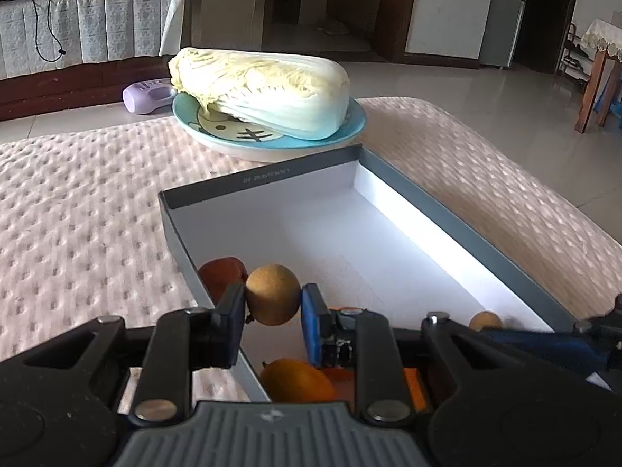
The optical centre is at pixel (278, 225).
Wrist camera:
quick one: x, y, z of the pale napa cabbage from the camera in centimetres? axes x right, y down, z forward. -> [-1.0, -10.5, 37.2]
